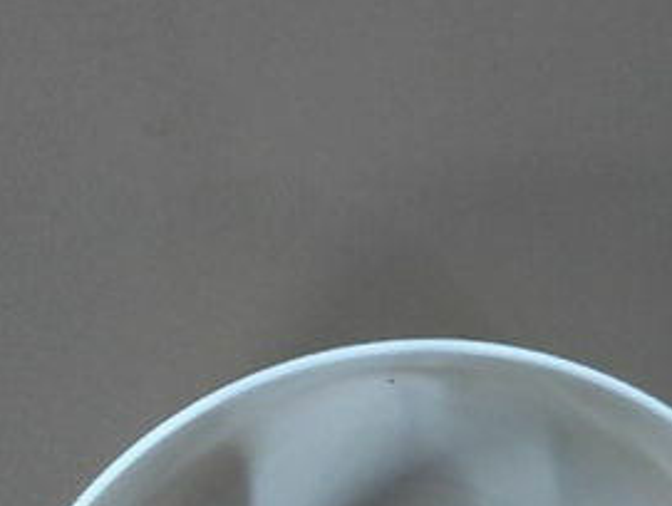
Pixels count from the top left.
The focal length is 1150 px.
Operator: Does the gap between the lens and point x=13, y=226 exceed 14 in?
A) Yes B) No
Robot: B
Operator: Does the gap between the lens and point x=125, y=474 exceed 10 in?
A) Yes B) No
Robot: B
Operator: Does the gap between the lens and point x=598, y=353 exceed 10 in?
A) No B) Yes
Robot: A
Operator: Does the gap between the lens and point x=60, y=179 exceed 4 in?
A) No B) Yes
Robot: B
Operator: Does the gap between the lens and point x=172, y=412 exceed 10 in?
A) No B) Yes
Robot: A
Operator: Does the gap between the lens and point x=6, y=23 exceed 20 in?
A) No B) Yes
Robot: A
